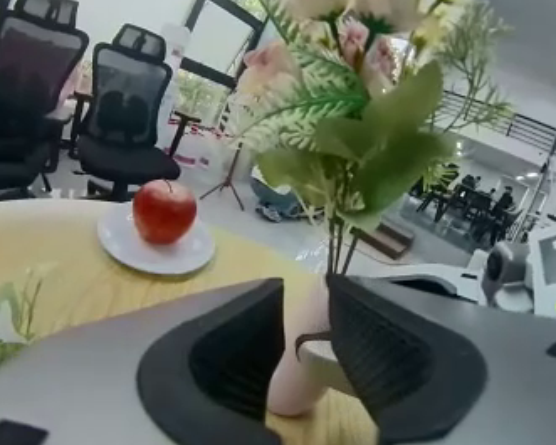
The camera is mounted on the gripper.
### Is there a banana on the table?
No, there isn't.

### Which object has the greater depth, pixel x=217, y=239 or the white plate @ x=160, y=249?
pixel x=217, y=239

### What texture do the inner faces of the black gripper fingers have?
Fine ridges

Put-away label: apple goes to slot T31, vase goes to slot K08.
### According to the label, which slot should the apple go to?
The apple should go to slot T31.

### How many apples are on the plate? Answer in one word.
One

